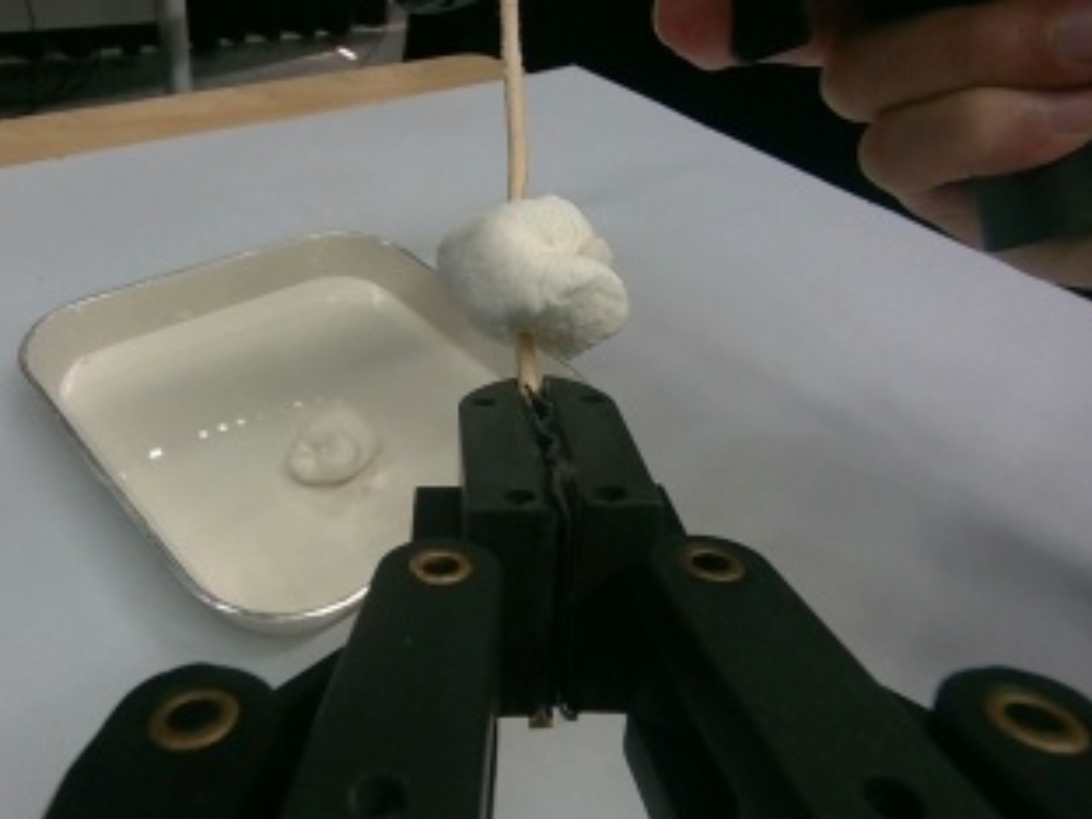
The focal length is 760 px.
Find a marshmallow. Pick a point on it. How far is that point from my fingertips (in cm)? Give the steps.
Where the fingertips would meet: pixel (523, 471), depth ≈ 11.4 cm
Marshmallow: pixel (533, 281), depth ≈ 11.6 cm
Ahead = object depth − fingertip depth = 11.6 − 11.4 = 0.2 cm
Right of the fingertips ≈ 0.2 cm
Down from the fingertips ≈ -2.9 cm
Straight-line distance = √(ahead² + right² + down²) = √(0.2² + 0.2² + (-2.9)²) = 2.9 cm
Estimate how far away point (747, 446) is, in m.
0.29
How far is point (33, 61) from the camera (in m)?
1.90
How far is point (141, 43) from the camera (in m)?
2.04
